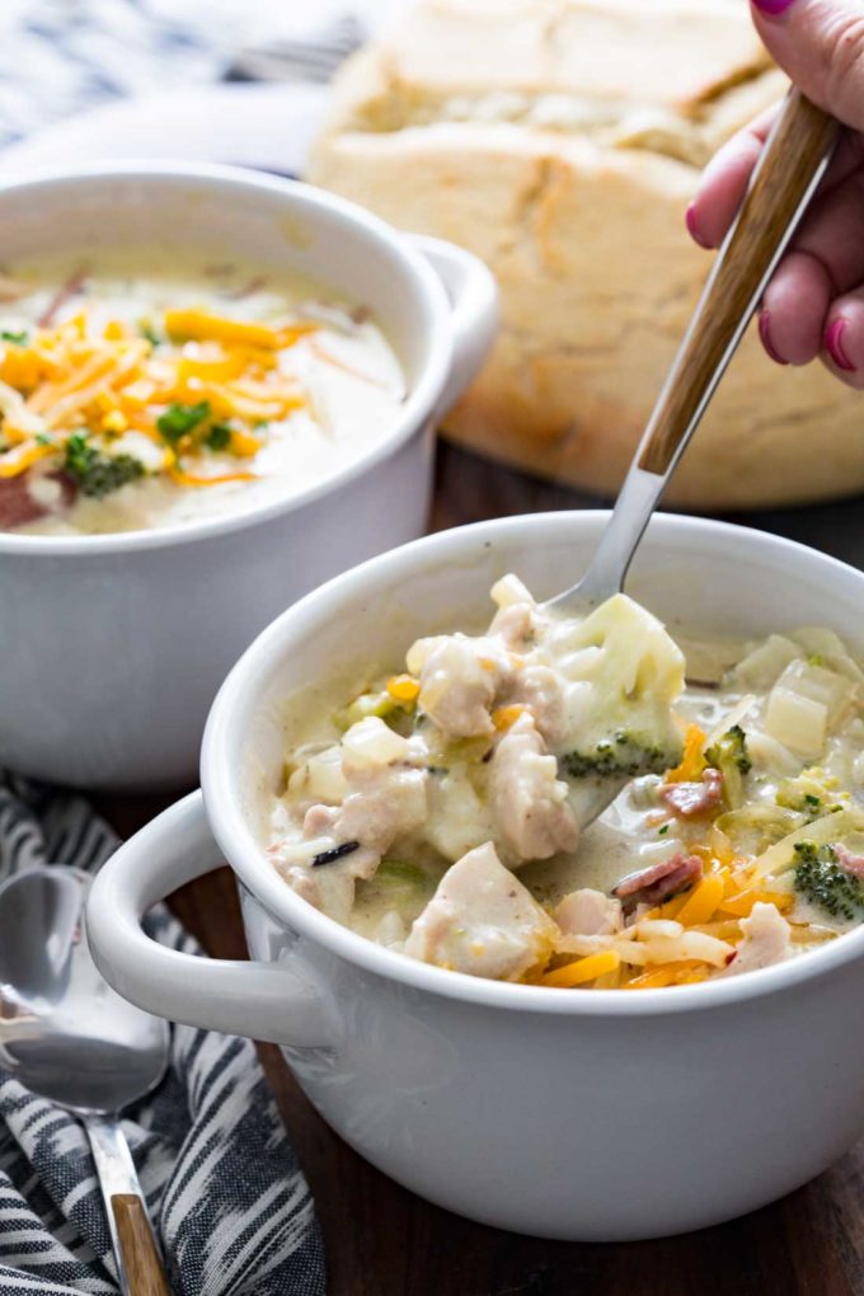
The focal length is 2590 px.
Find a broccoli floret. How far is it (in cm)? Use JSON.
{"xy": [615, 759], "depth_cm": 49.6}
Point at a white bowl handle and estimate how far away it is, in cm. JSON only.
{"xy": [191, 973], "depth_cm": 46.0}
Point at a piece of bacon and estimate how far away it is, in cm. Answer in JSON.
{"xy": [660, 881], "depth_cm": 47.5}
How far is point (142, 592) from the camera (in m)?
0.569
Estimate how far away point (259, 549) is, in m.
0.573
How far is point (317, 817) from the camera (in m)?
0.491
